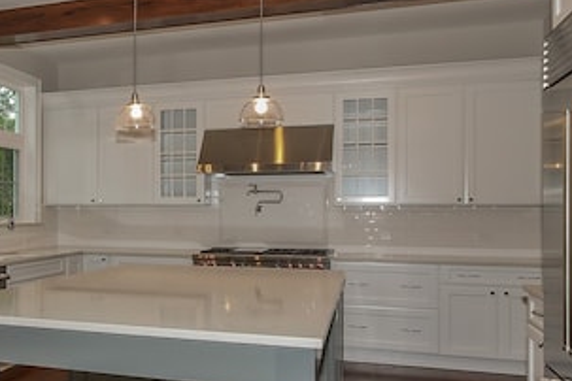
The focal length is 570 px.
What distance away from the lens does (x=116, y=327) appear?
5.85ft

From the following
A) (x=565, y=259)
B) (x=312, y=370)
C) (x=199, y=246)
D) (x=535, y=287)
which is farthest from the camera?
(x=199, y=246)

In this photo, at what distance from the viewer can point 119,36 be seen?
4898 millimetres

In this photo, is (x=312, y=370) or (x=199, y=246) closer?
(x=312, y=370)

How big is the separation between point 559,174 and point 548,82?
1.49 ft

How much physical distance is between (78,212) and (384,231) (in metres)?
3.11

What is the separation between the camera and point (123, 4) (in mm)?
4067

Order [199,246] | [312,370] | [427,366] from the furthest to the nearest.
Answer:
[199,246], [427,366], [312,370]

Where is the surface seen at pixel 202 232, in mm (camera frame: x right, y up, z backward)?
(-849, -427, -5674)

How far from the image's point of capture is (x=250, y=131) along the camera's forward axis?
16.9 ft

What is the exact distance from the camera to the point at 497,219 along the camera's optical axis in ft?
17.5

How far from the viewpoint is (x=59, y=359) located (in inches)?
73.4

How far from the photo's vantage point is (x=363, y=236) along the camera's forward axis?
214 inches

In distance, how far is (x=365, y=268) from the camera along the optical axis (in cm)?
484

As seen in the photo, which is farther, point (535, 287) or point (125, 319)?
point (535, 287)

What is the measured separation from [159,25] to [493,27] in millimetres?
2869

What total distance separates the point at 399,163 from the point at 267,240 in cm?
138

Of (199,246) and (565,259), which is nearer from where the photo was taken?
(565,259)

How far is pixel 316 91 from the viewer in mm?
5194

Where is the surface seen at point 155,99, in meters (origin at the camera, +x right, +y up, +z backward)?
(-1.26, 0.88, -5.37)

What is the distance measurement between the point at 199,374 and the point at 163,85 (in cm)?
398

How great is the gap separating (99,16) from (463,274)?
3372mm

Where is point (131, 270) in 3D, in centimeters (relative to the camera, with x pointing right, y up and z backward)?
(-92, -48, -327)
